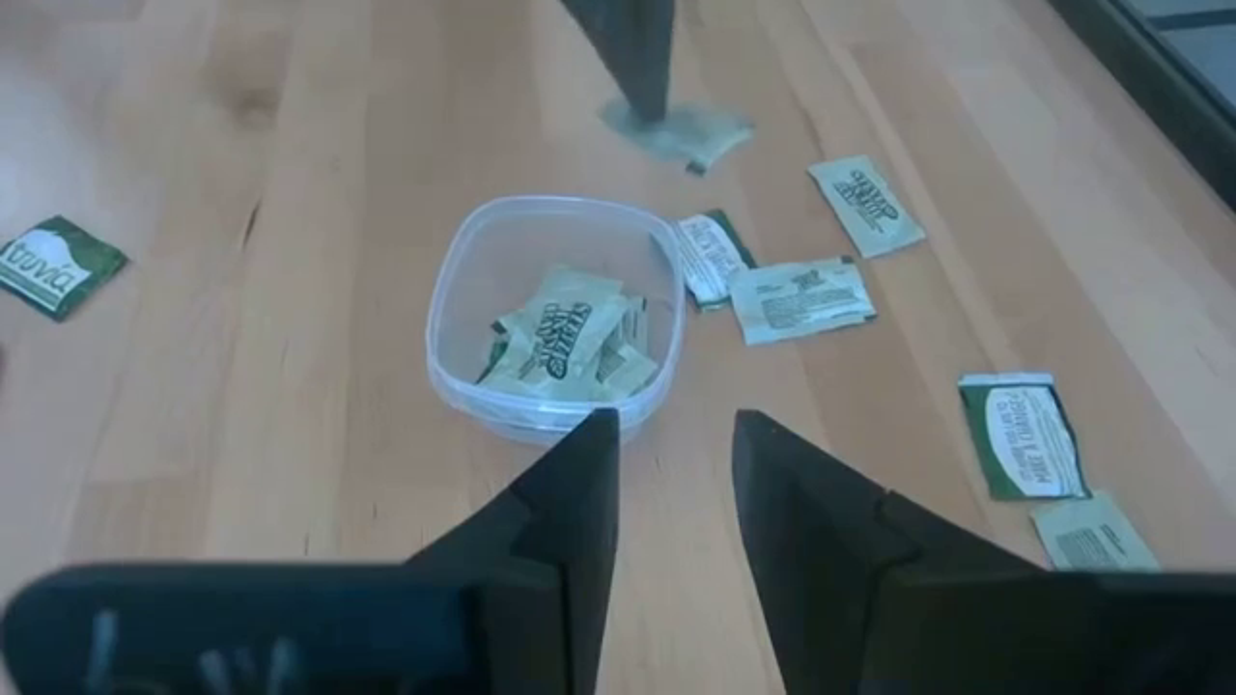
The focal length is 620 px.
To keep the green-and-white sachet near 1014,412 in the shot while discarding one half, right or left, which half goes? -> left
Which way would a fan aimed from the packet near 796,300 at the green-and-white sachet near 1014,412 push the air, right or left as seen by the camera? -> right
